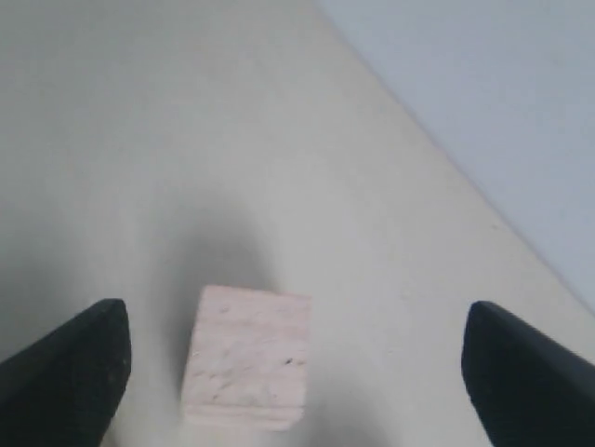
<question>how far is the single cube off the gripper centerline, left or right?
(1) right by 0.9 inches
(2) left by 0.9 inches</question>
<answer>2</answer>
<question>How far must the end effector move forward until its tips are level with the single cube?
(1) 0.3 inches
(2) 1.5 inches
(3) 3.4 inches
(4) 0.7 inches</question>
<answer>3</answer>
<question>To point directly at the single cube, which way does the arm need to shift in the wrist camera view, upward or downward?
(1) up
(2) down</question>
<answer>2</answer>
